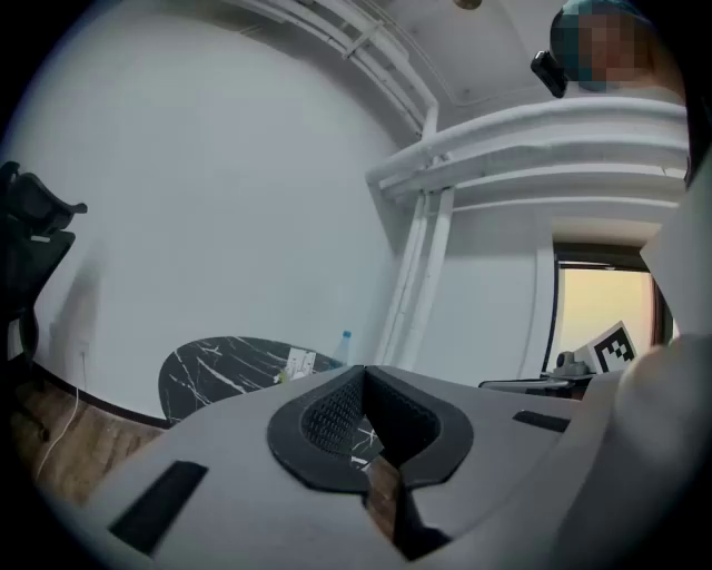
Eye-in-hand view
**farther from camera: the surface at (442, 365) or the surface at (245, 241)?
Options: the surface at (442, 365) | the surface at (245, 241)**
the surface at (442, 365)

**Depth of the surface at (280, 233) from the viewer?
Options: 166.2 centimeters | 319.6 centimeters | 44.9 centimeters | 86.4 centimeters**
86.4 centimeters

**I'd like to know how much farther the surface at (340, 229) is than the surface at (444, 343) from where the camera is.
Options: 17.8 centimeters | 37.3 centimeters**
17.8 centimeters

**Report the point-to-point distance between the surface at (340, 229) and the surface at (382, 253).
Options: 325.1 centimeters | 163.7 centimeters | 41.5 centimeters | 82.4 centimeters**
41.5 centimeters

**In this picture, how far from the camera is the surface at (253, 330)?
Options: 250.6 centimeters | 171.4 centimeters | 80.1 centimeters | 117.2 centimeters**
80.1 centimeters

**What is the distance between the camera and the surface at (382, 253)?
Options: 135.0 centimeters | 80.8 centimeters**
135.0 centimeters

